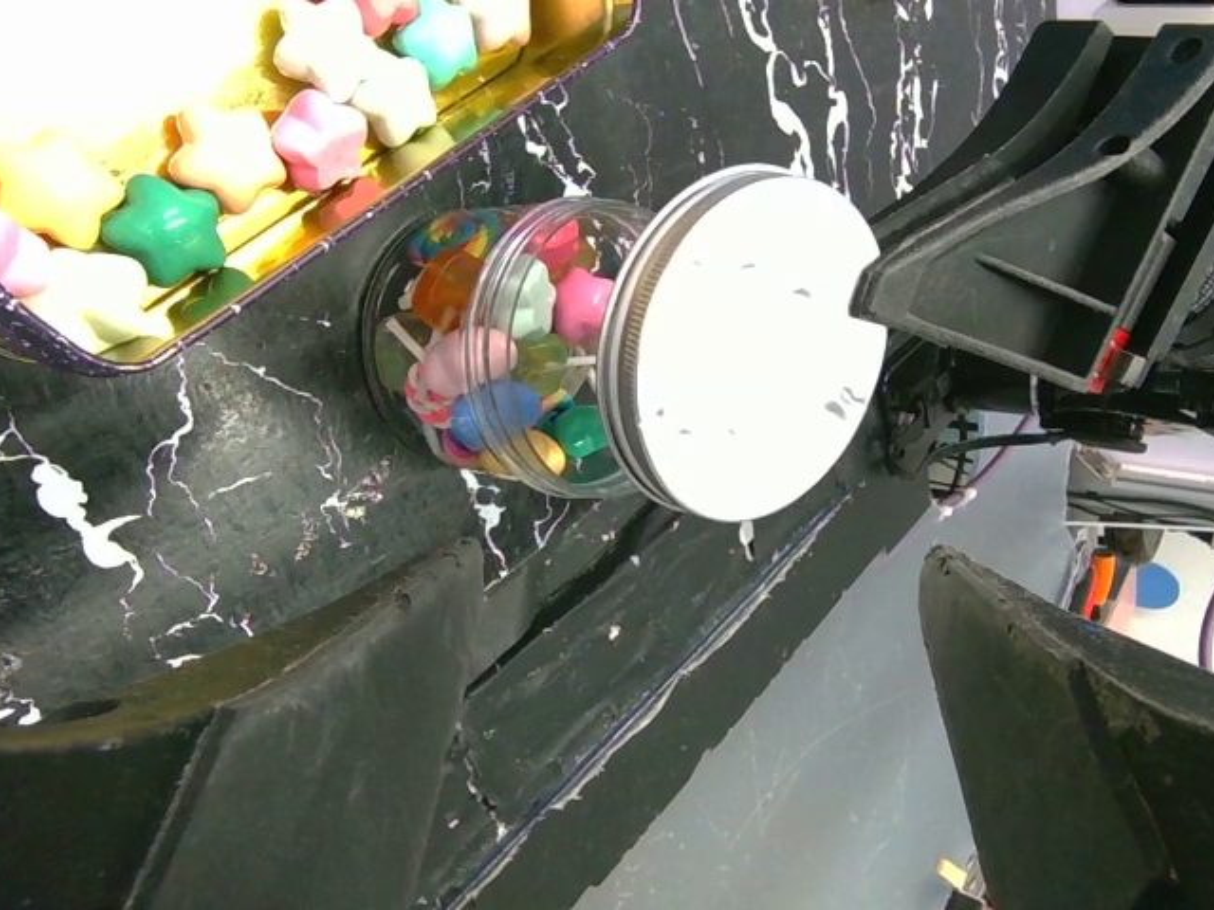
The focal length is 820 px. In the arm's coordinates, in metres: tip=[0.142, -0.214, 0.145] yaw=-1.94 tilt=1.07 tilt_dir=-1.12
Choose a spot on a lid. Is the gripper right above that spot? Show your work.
Lid: at (738, 359)
Spot straight below the gripper: (331, 470)
Gap right in the picture ~ 0.037 m
Gap up in the picture ~ 0.034 m
Picture right, in the arm's axes = (cos(yaw), sin(yaw)) = (cos(-1.94), sin(-1.94)) = (-0.361, -0.933)
Picture up, in the arm's axes = (-sin(yaw), cos(yaw)) = (0.933, -0.361)
Move = gap right * picture right + gap up * picture up = 0.037 * (-0.361, -0.933) + 0.034 * (0.933, -0.361) = (0.018, -0.047) m
New position = tip + move = (0.142, -0.214) + (0.018, -0.047) = (0.160, -0.261) m
Distance to move = sqrt(0.018**2 + (-0.047)**2) = 0.050 m
Lined up (within 0.02 m)? 0.050 >= 0.02, so no
